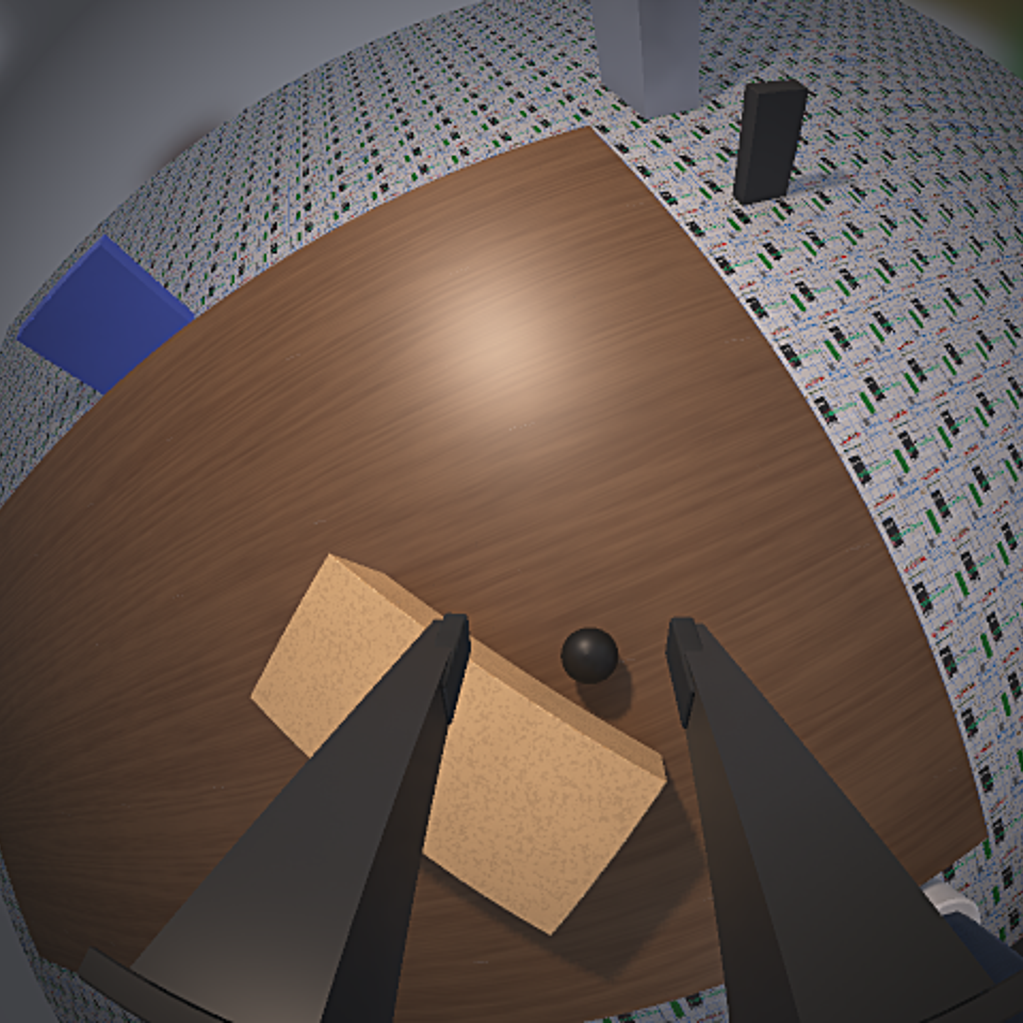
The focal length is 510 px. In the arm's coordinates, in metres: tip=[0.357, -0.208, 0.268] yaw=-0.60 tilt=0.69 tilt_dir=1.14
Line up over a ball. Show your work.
Ball: at (589, 655)
Spot straight below the gripper: (614, 647)
Offset right in the picture ≈ -0.015 m
Offset up in the picture ≈ -0.006 m
Picture right, in the arm's axes = (cos(yaw), sin(yaw)) = (cos(-0.60), sin(-0.60)) = (0.825, -0.565)
Picture up, in the arm's axes = (-sin(yaw), cos(yaw)) = (0.565, 0.825)
Move = offset right * picture right + offset up * picture up = -0.015 * (0.825, -0.565) + (-0.006) * (0.565, 0.825) = (-0.016, 0.004) m
Target = tip + move = (0.357, -0.208) + (-0.016, 0.004) = (0.341, -0.204) m
Length of the move = sqrt((-0.016)^2 + 0.004^2) = 0.016 m
Lined up before the move (within 0.02 m)? 0.016 < 0.02, so yes
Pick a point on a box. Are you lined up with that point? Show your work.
Box: at (504, 751)
Spot straight below the gripper: (614, 647)
Offset right in the picture ≈ -0.059 m
Offset up in the picture ≈ -0.064 m
Picture right, in the arm's axes = (cos(yaw), sin(yaw)) = (cos(-0.60), sin(-0.60)) = (0.825, -0.565)
Picture up, in the arm's axes = (-sin(yaw), cos(yaw)) = (0.565, 0.825)
Move = offset right * picture right + offset up * picture up = -0.059 * (0.825, -0.565) + (-0.064) * (0.565, 0.825) = (-0.085, -0.019) m
Target = tip + move = (0.357, -0.208) + (-0.085, -0.019) = (0.272, -0.227) m
Length of the move = sqrt((-0.085)^2 + (-0.019)^2) = 0.087 m
Lined up (within 0.02 m)? 0.087 >= 0.02, so no
